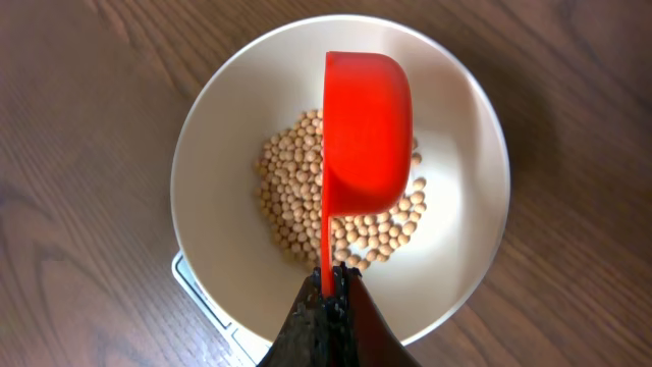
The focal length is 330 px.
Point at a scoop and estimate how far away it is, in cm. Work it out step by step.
Pixel: (368, 102)
Endpoints: (323, 174), (407, 176)
Span in the image = sqrt((407 - 323)**2 + (176 - 174)**2) = 84 px
True span ~ 2.6 cm
Depth = focal length * true span / span in the image = 330 * 2.6 / 84 = 10.2 cm
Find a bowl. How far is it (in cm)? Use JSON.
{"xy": [266, 85], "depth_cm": 19.8}
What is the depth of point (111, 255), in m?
0.307
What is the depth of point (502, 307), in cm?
22.6
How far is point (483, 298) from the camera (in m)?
0.229
